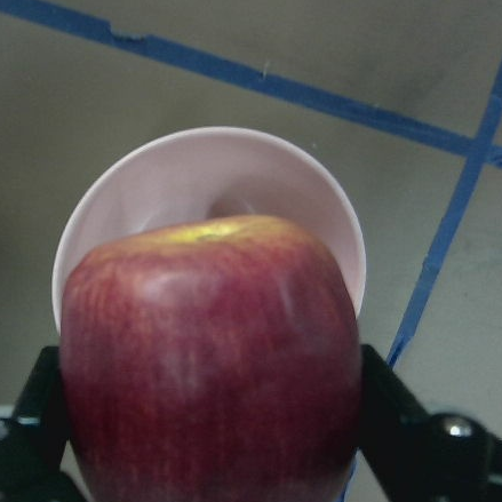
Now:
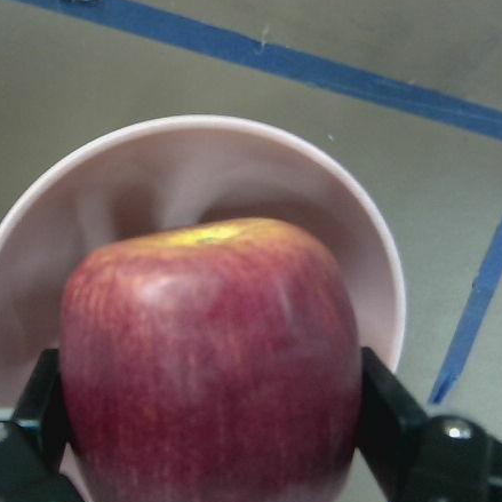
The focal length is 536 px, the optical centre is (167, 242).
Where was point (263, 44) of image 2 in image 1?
[265, 74]
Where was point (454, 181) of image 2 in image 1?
[408, 182]
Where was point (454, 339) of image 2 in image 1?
[408, 307]
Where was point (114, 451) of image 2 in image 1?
moved
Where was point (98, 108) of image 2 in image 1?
[139, 118]
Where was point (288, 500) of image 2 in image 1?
moved
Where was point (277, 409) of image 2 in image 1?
moved
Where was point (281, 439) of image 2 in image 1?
moved
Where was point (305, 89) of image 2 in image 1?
[296, 109]
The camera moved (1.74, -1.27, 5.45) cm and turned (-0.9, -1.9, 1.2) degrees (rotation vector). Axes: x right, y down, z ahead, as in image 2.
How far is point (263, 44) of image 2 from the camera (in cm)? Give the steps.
Same point in image 1: (265, 74)
Lens distortion: small
Without the rotation = (265, 74) rotated by (0.9, 1.9, -1.2) degrees = (280, 61)
Shift in x = 280 - 263 = 17 px
Pixels from centre = 280 - 167 = 113 px
Depth = (focal length * move right - pixels from centre * move ahead) / shift = (536 * 1.74 - 113 * 5.45) / 17 = (932.64 - 615.85) / 17 = 316.79 / 17 = 18.6 cm
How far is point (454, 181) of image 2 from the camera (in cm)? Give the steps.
Same point in image 1: (408, 182)
Lens distortion: small
Without the rotation = (408, 182) rotated by (0.9, 1.9, -1.2) degrees = (429, 167)
Shift in x = 429 - 454 = -25 px
Pixels from centre = 429 - 167 = 262 px
Depth = (focal length * move right - pixels from centre * move ahead) / shift = (536 * 1.74 - 262 * 5.45) / (-25) = (932.64 - 1427.9) / (-25) = -495.26 / (-25) = 19.8 cm
